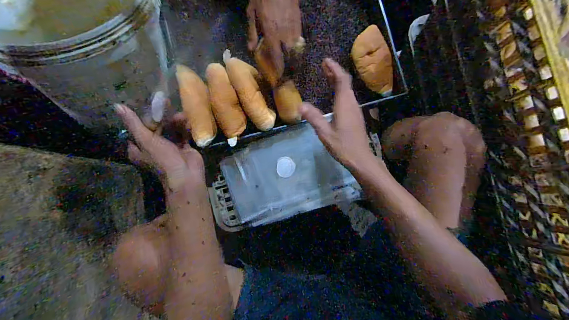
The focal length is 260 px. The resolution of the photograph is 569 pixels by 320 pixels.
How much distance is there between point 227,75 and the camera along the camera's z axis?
52.9cm

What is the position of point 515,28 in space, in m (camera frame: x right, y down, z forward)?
(0.288, -0.165, 0.328)

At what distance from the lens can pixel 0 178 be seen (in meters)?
0.357

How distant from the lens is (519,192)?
1.197ft

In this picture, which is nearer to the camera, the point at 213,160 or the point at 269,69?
the point at 269,69

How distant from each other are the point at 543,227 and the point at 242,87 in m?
0.515

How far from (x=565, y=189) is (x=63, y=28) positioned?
981 millimetres

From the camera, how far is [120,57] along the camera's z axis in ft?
1.587

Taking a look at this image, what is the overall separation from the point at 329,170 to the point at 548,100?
0.338m

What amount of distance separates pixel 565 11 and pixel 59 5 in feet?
3.113

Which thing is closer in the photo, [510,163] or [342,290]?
[510,163]

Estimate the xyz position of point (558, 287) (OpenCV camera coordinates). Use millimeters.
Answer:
(345, 160, 330)

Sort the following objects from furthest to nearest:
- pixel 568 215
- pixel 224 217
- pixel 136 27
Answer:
pixel 224 217 → pixel 136 27 → pixel 568 215

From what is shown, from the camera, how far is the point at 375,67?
0.559m

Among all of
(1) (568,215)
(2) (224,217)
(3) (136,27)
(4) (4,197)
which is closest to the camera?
(1) (568,215)

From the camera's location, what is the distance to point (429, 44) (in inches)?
20.17

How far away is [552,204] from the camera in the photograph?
31.9 centimetres

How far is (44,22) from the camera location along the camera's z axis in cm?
60.0

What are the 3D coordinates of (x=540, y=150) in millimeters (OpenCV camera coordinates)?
(313, -12, 320)

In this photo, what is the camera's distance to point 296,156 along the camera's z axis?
56.4 centimetres

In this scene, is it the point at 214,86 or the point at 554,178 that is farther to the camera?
the point at 214,86

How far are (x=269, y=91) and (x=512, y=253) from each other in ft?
1.600

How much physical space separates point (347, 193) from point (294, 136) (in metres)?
0.162
